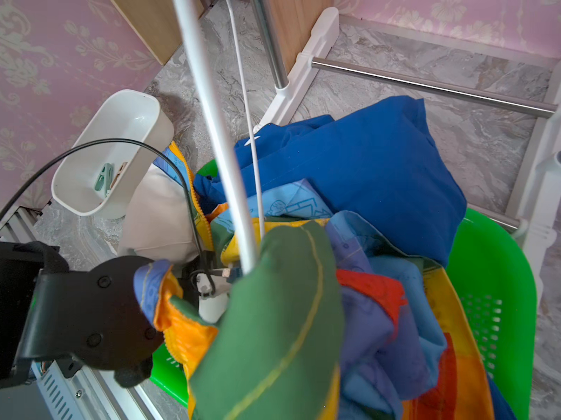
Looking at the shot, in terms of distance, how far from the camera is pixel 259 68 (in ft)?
1.650

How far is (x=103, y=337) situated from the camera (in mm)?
126

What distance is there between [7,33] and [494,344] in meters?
0.837

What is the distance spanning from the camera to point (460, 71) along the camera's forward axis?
39.5 centimetres

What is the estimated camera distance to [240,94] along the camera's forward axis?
49.1 cm

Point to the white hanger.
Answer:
[211,120]

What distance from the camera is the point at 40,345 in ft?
0.367

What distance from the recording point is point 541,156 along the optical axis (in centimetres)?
29.8

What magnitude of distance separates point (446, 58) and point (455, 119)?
11.7 cm

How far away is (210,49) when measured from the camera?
0.562 metres

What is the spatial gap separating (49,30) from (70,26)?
0.125ft

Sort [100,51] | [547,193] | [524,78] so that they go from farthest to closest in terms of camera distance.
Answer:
[100,51] > [524,78] > [547,193]

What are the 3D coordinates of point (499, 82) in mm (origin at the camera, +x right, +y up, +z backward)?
(339, 186, -375)

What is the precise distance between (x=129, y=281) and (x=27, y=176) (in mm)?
644

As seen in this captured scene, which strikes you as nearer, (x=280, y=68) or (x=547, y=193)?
(x=547, y=193)

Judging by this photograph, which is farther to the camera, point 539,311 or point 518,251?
point 539,311

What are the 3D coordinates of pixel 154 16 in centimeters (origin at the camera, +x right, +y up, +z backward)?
(-30.5, 43.7, -55.0)

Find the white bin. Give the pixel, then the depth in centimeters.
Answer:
(80,206), 43.6 centimeters

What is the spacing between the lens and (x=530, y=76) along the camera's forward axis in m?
0.367
